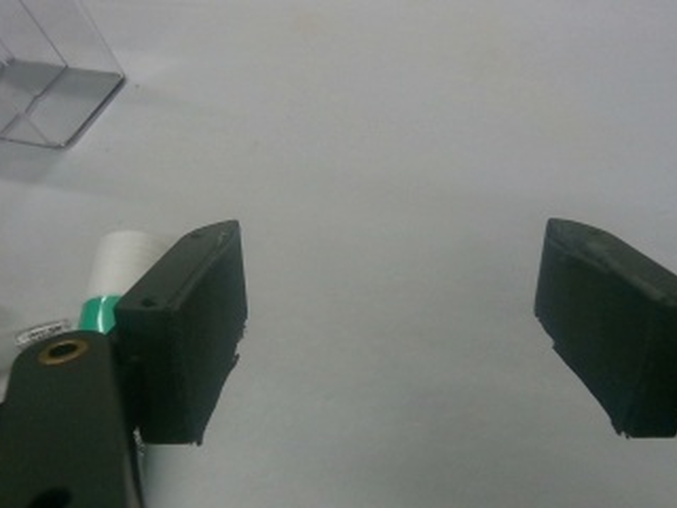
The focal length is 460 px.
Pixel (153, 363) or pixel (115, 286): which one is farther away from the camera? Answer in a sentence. I'd go with pixel (115, 286).
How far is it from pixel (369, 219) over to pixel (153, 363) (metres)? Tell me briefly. 0.120 metres
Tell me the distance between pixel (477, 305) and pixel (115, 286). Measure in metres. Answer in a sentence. They're about 0.118 metres apart.
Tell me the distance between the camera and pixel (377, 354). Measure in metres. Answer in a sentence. Its depth is about 0.151 metres.
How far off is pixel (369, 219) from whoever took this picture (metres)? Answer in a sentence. The camera is 0.181 metres from pixel (369, 219).
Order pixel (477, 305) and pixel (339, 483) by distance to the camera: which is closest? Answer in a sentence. Pixel (339, 483) is nearer.
